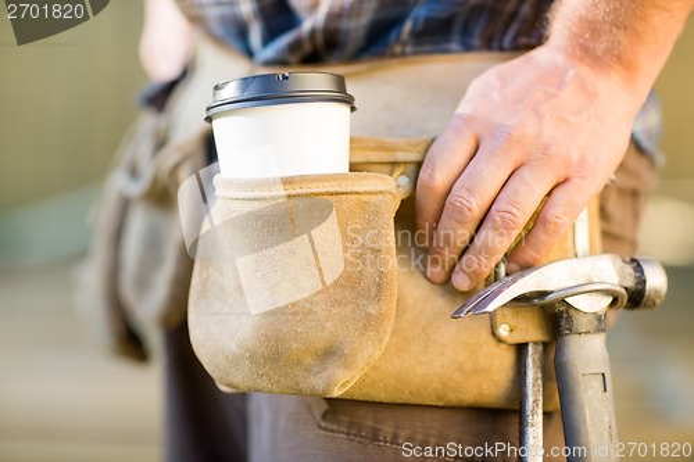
Does the hammer at x=578, y=337 fit in 10in of space side to side? Yes or no?
=> yes
What's the overall length of the black plastic lid at x=279, y=90? In inches, please. Round it. Number only.
=> 3
Hey, how wide's the white paper cup at x=282, y=125? In inches, please. Round it. Number only.
=> 3
